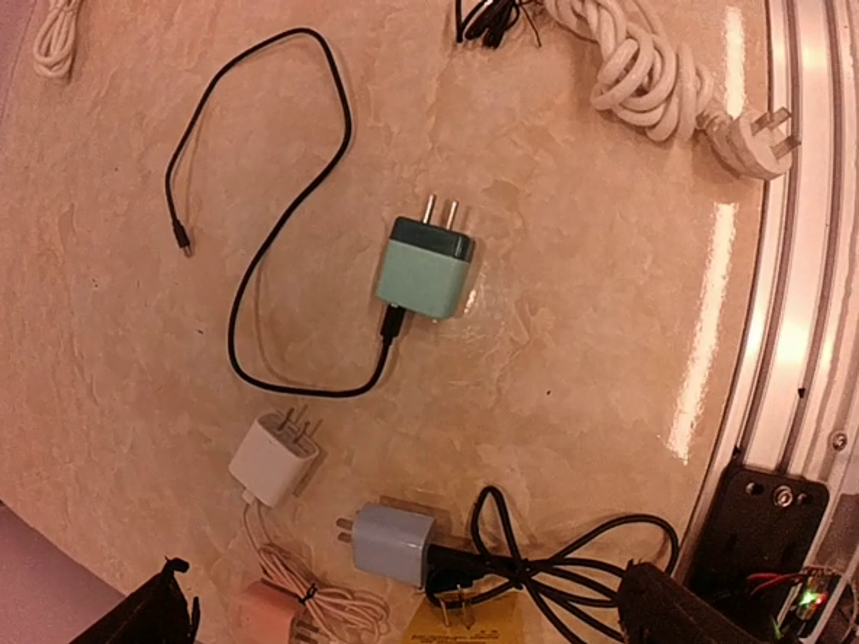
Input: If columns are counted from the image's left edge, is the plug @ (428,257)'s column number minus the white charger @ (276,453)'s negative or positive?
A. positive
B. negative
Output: A
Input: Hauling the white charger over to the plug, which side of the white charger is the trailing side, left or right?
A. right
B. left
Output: B
